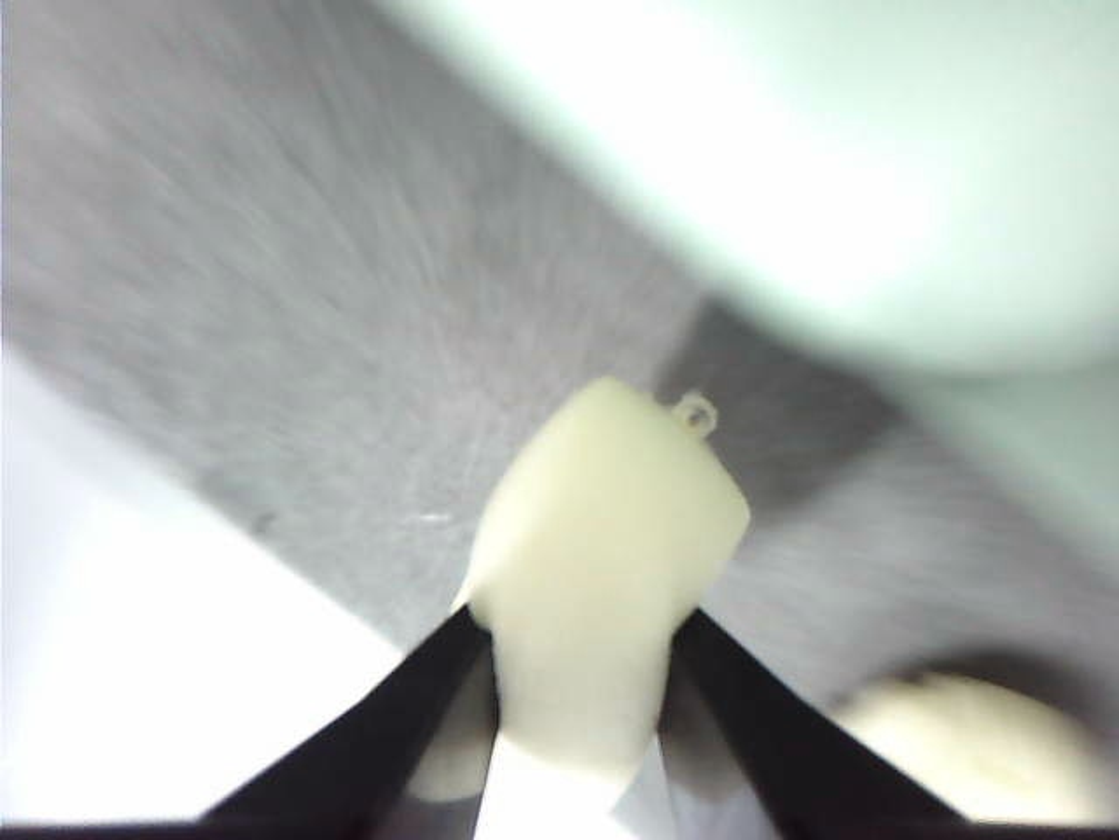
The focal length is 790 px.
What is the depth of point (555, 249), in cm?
15.6
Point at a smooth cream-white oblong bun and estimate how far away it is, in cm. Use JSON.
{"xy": [616, 515], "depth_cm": 10.3}
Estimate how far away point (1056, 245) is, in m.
0.128
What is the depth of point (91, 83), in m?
0.170
